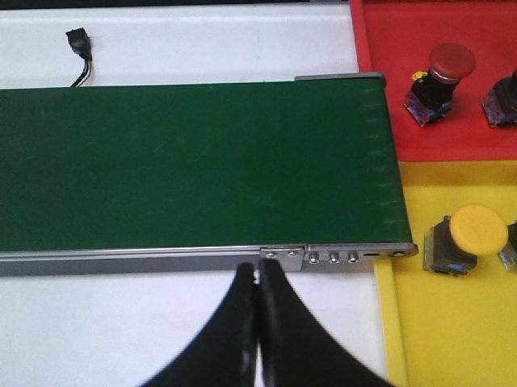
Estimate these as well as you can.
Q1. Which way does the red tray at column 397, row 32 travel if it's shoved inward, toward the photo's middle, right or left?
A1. Left

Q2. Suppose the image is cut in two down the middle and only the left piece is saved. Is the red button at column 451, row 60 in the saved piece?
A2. No

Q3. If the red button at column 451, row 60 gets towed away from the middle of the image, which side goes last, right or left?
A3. Left

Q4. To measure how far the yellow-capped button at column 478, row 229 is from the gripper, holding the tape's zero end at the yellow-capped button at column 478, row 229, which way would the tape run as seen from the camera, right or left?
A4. Left

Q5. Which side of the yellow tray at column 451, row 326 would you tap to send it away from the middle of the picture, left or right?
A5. Left

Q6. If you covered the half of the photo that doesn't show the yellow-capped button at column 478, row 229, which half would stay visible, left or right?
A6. Right

